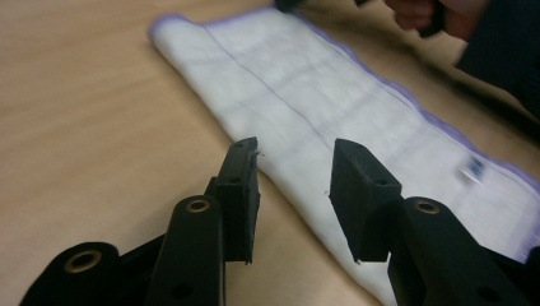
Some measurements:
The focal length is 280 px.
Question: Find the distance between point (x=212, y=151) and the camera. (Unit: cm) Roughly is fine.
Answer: 17

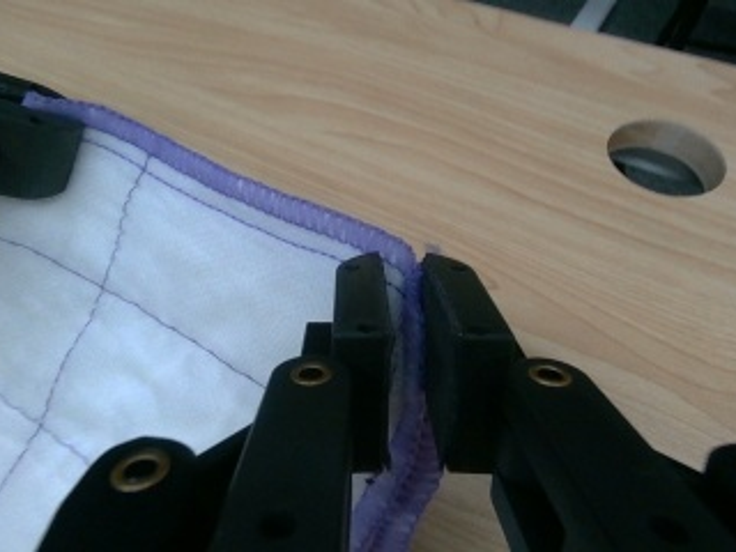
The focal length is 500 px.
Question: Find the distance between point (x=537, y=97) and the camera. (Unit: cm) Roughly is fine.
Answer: 26

